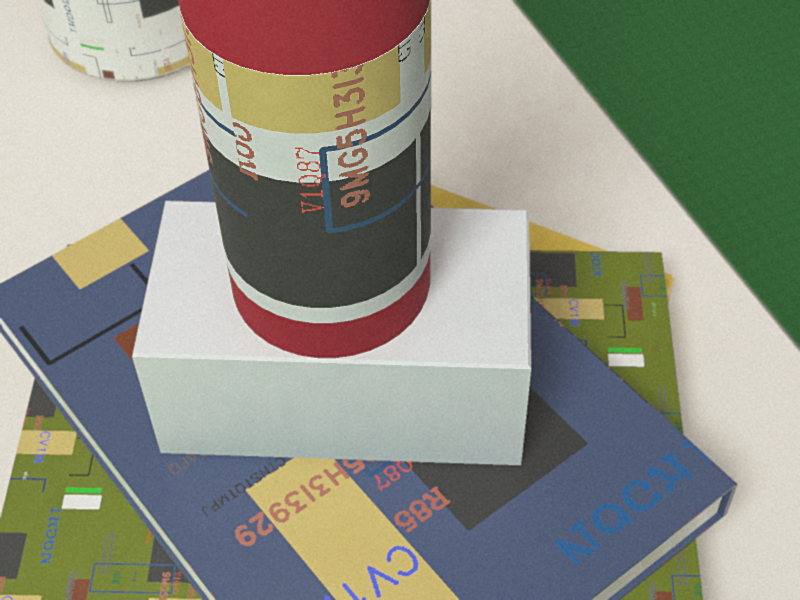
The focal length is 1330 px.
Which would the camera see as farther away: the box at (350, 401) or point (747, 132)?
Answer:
Point (747, 132).
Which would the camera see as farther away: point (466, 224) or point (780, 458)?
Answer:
Point (780, 458).
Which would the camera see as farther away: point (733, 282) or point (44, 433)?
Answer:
Point (733, 282).
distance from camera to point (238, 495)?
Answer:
36.9 cm.
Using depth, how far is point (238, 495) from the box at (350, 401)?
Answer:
4.5 cm.
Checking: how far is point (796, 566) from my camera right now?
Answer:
39.9 cm.
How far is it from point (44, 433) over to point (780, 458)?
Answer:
23.0 cm.
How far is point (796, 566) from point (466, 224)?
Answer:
14.6 cm.
